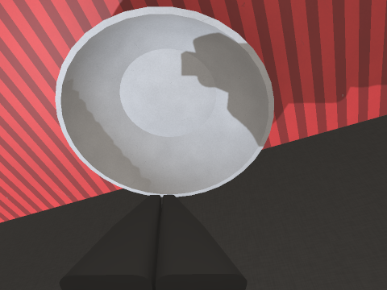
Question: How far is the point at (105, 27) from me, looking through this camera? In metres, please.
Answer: 0.122 m.

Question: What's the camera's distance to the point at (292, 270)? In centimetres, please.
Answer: 37.9 cm.

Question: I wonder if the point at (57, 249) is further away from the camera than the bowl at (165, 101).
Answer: Yes.

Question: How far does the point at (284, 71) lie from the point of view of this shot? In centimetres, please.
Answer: 17.9 cm.

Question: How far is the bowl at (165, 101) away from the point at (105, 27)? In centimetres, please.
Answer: 7.2 cm.

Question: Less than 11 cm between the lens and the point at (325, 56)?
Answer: No.

